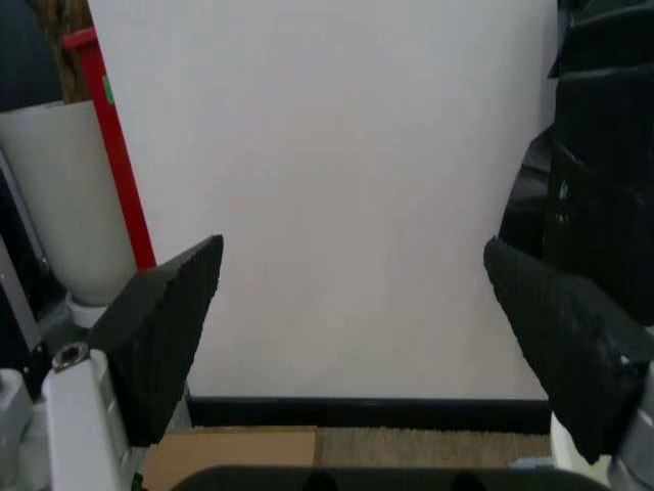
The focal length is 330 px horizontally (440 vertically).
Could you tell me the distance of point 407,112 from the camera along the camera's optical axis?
454mm

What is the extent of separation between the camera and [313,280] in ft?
1.842

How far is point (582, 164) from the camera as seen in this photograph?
0.386 meters

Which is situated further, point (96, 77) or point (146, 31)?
point (96, 77)

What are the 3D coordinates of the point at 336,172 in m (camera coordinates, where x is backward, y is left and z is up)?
(-0.495, -0.017, 0.083)

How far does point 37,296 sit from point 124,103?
0.882 m

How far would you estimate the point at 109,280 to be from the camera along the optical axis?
85.8cm

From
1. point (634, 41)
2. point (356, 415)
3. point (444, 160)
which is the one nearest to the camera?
point (634, 41)

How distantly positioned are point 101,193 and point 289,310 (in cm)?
53.2

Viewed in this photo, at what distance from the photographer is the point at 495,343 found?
0.551 meters

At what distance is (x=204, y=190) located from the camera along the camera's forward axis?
0.536m

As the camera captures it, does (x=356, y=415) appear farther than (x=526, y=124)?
Yes

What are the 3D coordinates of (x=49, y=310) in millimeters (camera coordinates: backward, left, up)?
(-1093, 921, -158)

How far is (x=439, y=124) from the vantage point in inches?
17.83

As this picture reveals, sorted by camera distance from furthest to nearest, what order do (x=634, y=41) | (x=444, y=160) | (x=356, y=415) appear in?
(x=356, y=415), (x=444, y=160), (x=634, y=41)

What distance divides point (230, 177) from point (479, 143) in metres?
0.369

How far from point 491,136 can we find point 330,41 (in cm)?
23.6

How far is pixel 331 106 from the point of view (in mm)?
466

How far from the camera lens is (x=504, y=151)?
1.484ft

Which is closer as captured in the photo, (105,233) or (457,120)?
(457,120)

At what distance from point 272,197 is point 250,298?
0.150 meters

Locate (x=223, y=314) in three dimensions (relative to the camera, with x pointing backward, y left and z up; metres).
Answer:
(-0.609, 0.188, -0.093)

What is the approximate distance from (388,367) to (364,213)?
226mm
